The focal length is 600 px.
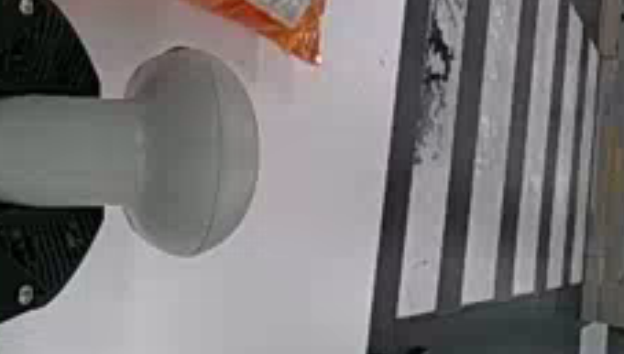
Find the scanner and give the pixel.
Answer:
(193, 152)

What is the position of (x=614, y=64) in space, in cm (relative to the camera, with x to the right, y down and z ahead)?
(313.0, -117.7, 625.2)

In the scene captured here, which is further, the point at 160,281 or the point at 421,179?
the point at 421,179

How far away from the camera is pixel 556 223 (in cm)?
476.2

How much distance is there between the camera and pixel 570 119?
4.921 m

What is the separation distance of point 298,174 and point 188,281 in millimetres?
122

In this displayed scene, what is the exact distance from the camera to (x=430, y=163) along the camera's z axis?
2.578 m

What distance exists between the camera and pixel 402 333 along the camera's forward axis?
2.466 m

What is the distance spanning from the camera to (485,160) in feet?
10.476

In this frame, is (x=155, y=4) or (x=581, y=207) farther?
(x=581, y=207)

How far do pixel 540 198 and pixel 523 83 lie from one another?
0.956 meters

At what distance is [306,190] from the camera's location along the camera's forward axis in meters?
0.449

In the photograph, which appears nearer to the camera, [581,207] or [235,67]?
[235,67]

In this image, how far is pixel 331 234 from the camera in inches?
18.95

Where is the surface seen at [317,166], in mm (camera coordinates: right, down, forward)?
(4, -9, 458)

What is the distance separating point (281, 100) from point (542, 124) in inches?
161.53

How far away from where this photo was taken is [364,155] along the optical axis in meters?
0.516

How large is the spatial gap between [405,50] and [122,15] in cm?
209.3
